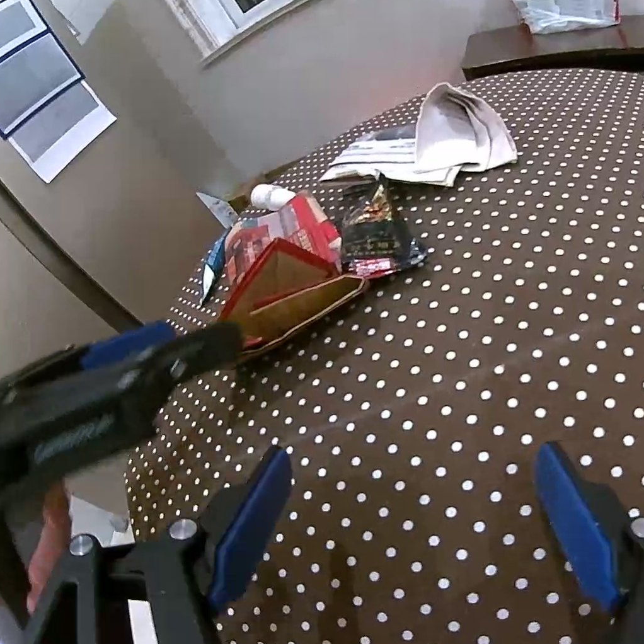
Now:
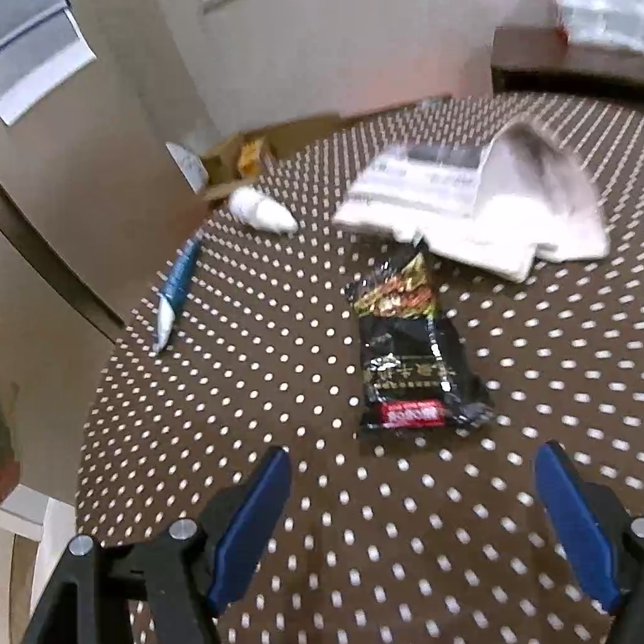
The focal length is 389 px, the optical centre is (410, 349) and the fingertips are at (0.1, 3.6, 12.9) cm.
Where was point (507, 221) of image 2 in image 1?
[443, 156]
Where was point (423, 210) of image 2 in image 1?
[383, 163]
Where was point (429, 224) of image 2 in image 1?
[385, 169]
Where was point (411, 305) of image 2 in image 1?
[377, 216]
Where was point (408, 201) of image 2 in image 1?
[372, 161]
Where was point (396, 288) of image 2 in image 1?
[367, 209]
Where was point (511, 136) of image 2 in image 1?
[441, 100]
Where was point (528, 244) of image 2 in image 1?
[455, 164]
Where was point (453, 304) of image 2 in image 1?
[406, 214]
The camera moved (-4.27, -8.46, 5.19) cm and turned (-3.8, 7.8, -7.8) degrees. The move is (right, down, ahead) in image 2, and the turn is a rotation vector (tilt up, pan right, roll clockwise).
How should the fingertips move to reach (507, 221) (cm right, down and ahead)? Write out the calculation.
Same point in image 1: (443, 156)
Lens distortion: too large to triangulate
Depth ≈ 19.3 cm
Right of the camera ≈ 5.2 cm
Down from the camera ≈ -6.8 cm
Offset = (right, down, depth) - fingertips = (5.2, -6.8, 19.3) - (0.1, 3.6, 12.9) = (5.1, -10.4, 6.4) cm
Would the fingertips close on that exact spot? no
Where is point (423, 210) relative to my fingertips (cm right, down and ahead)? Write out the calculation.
Same point in image 1: (383, 163)
Lens distortion: too large to triangulate
Depth ≈ 20.1 cm
Right of the camera ≈ 0.7 cm
Down from the camera ≈ -7.6 cm
Offset = (right, down, depth) - fingertips = (0.7, -7.6, 20.1) - (0.1, 3.6, 12.9) = (0.6, -11.2, 7.2) cm
Would the fingertips close on that exact spot? no
